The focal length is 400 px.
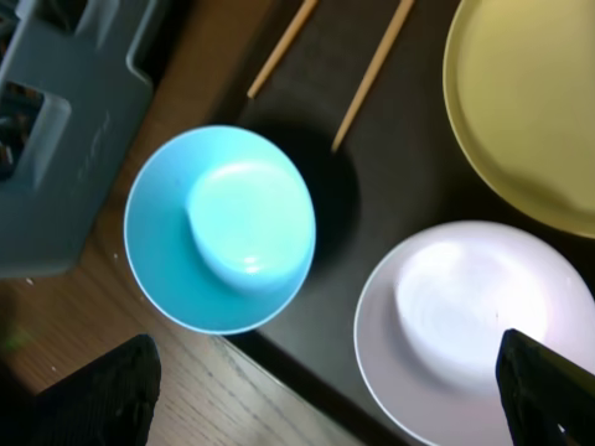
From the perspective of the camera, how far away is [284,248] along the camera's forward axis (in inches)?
10.45

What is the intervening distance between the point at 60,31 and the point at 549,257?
28.0 cm

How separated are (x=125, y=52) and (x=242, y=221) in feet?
0.429

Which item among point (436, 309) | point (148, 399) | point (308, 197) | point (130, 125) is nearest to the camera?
point (148, 399)

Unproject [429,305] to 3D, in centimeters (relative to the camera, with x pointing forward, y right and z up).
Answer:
(24.1, 8.1, -5.0)

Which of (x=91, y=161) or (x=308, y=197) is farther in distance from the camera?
(x=91, y=161)

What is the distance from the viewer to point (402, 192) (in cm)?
25.1

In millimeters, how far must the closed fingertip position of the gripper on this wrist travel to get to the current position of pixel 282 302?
135

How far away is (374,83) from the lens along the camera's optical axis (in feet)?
0.835

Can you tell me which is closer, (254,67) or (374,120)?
(374,120)

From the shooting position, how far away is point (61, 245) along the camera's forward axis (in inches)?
11.60

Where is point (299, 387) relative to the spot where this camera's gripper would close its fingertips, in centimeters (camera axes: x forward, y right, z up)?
(17.6, -0.4, -7.6)

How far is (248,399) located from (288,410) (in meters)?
0.029

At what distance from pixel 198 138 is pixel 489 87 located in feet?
0.578

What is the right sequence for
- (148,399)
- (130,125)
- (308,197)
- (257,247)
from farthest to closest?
(130,125), (257,247), (308,197), (148,399)

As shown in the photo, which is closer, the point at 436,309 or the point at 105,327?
the point at 436,309

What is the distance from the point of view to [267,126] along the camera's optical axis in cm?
27.4

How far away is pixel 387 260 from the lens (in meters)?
0.209

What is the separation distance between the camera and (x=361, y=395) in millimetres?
260

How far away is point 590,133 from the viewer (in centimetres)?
22.2

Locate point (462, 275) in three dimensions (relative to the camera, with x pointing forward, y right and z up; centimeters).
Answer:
(23.2, 9.8, -3.1)

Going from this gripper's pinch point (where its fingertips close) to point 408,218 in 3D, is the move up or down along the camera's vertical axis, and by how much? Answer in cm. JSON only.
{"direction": "up", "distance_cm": 3.7}

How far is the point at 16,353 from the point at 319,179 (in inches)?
11.11

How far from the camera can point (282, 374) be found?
27.4 cm

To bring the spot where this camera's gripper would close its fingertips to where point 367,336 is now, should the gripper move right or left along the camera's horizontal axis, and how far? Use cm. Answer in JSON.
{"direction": "right", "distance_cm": 3.3}

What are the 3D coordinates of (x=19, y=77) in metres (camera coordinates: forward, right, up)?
(0.214, -0.143, 0.075)

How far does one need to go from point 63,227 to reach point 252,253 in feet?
0.442
